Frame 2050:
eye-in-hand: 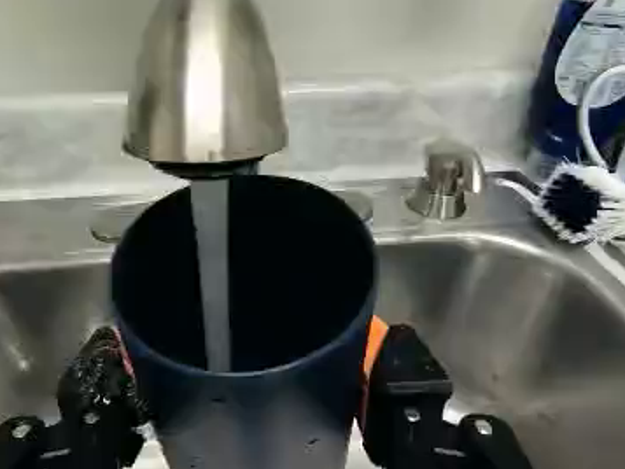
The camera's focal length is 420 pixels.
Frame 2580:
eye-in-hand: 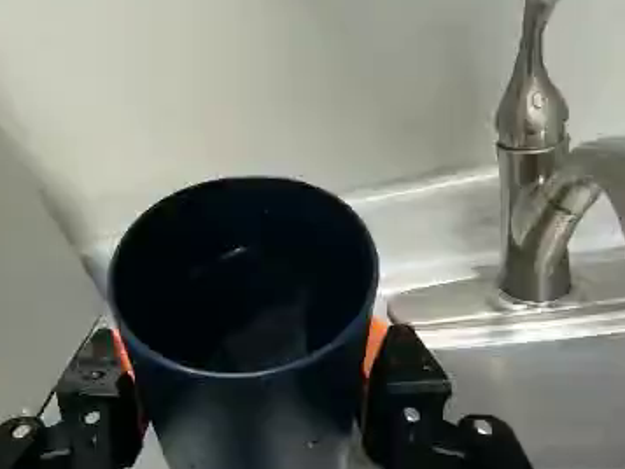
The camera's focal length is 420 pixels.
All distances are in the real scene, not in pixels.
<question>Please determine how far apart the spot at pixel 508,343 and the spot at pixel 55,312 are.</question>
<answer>About 0.453 m.</answer>
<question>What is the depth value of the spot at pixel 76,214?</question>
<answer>About 0.522 m.</answer>
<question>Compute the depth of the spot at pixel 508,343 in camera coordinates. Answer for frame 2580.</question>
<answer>It's 0.399 m away.</answer>
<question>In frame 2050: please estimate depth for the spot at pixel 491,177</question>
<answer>I'd estimate 0.478 m.</answer>
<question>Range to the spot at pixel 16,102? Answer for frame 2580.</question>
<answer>The camera is 0.442 m from the spot at pixel 16,102.</answer>
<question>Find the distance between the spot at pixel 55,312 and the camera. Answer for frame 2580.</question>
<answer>It's 0.425 m away.</answer>
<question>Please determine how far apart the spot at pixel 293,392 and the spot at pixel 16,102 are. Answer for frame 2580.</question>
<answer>Just about 0.522 m.</answer>
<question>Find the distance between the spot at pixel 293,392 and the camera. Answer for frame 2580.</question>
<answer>It's about 0.093 m away.</answer>
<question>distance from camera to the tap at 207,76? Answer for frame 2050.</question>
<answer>0.116 m, roughly.</answer>
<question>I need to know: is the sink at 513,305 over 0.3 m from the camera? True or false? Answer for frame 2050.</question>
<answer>true</answer>
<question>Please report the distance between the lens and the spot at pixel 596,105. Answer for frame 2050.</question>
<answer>About 0.406 m.</answer>
